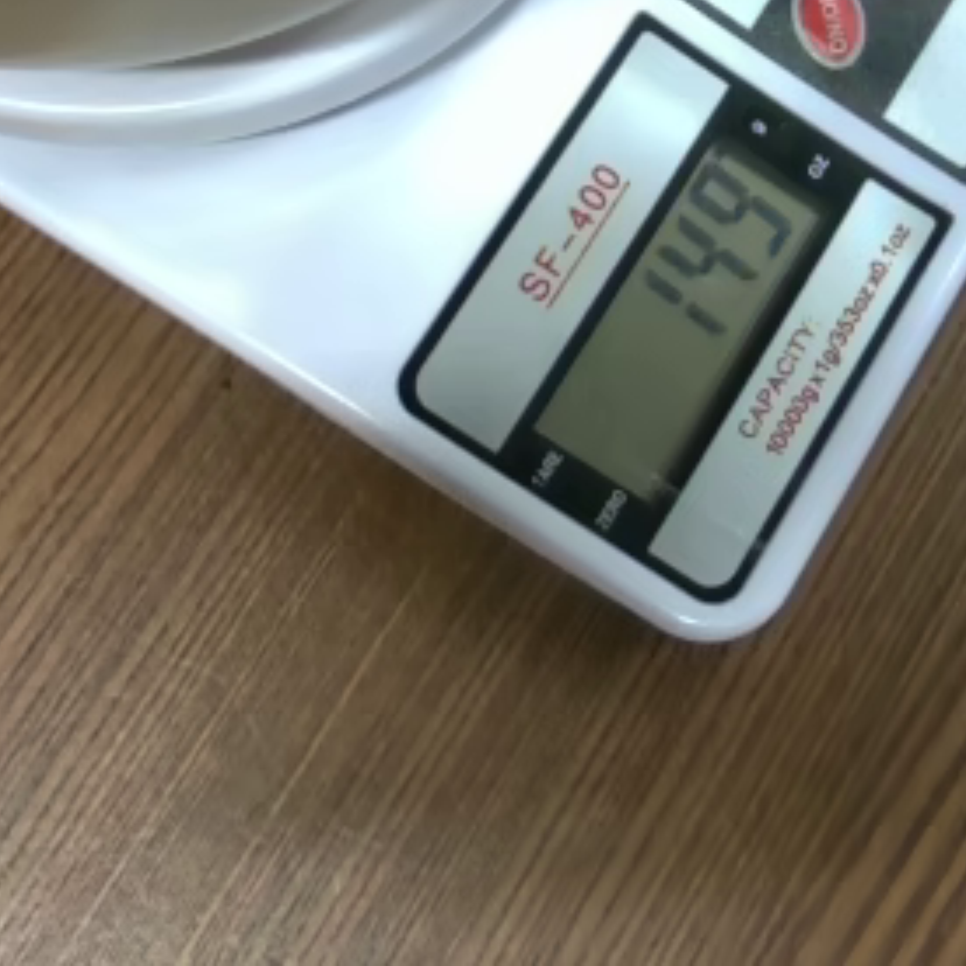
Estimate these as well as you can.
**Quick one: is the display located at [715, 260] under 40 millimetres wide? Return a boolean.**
true

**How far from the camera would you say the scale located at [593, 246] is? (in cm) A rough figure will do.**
16

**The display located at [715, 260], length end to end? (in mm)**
50

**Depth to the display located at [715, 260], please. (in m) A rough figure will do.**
0.16

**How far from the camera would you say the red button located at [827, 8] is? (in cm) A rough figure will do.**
17

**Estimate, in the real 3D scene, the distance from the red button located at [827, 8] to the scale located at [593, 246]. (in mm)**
52

